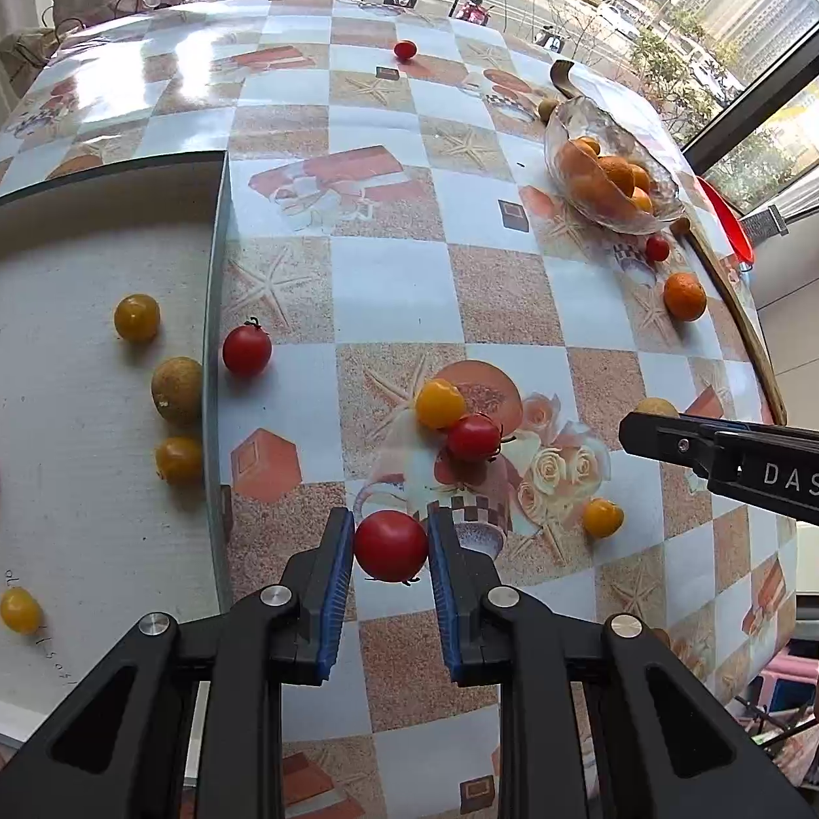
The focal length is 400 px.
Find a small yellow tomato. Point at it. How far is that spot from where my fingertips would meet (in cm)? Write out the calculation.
Where the fingertips would meet: at (389, 520), depth ≈ 13.1 cm
Small yellow tomato: at (439, 403), depth ≈ 17.6 cm
Forward = object depth − fingertip depth = 17.6 − 13.1 = 4.5 cm
Right of the fingertips ≈ 2.2 cm
Down from the fingertips ≈ -4.0 cm
Total distance = √(forward² + right² + down²) = √(4.5² + 2.2² + (-4.0)²) = 6.4 cm
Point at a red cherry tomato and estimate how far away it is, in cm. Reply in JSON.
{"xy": [388, 539], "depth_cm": 11.1}
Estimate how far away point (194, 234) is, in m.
0.18
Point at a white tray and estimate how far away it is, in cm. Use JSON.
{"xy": [65, 383], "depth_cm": 14.8}
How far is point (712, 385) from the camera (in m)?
0.25
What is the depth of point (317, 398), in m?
0.18
